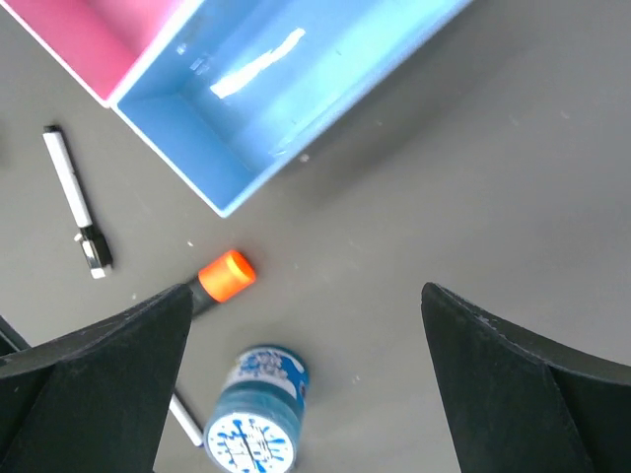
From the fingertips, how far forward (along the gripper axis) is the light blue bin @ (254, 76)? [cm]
14.6 cm
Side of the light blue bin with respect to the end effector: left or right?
Left
